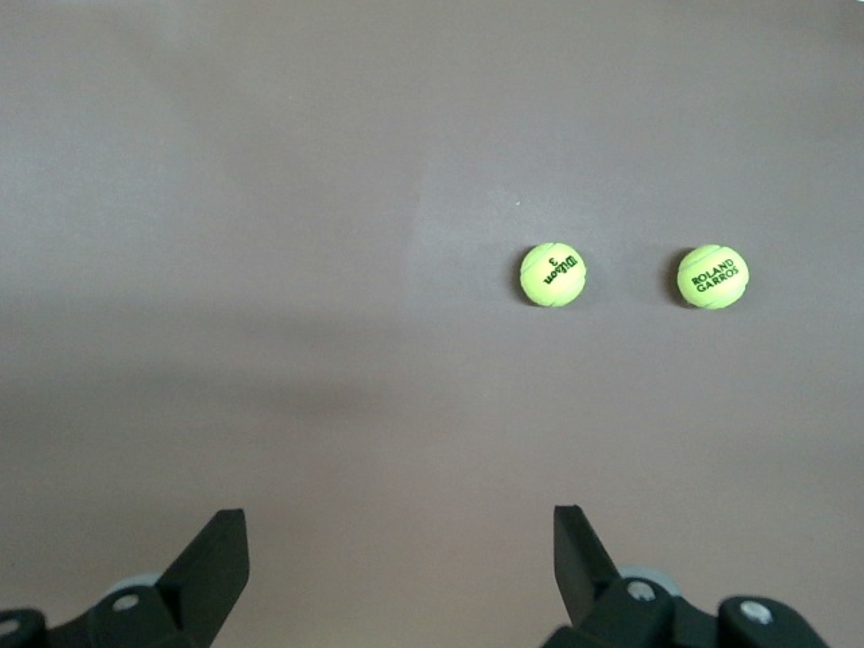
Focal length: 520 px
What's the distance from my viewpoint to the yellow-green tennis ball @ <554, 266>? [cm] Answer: Approx. 54.9 cm.
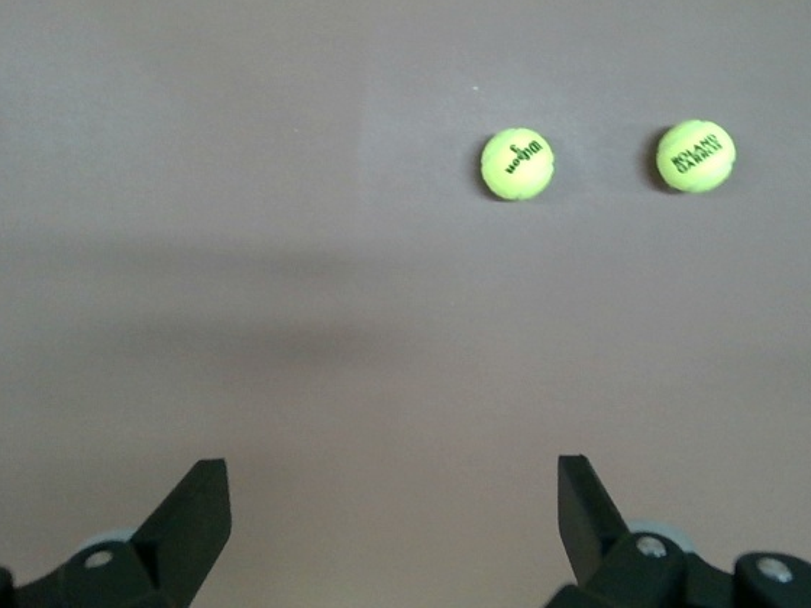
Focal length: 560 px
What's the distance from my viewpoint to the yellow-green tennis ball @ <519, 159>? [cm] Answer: Approx. 52.9 cm.
